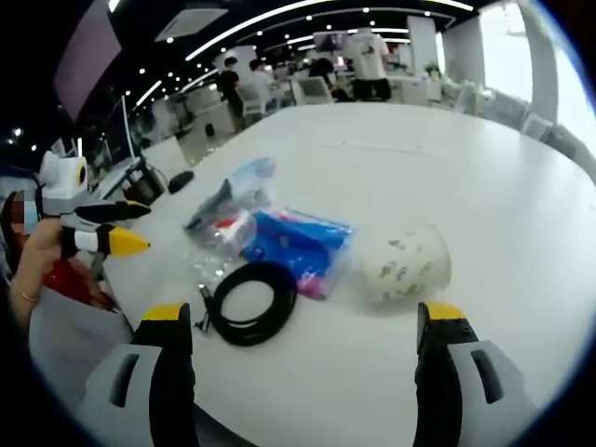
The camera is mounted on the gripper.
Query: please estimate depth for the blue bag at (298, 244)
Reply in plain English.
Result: The camera is 24.3cm from the blue bag at (298, 244).
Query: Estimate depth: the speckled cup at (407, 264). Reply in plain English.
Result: Depth: 14.9cm.
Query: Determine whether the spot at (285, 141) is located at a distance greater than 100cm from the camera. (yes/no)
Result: no
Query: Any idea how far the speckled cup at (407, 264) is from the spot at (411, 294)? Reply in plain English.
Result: Best guess: 3.7cm.
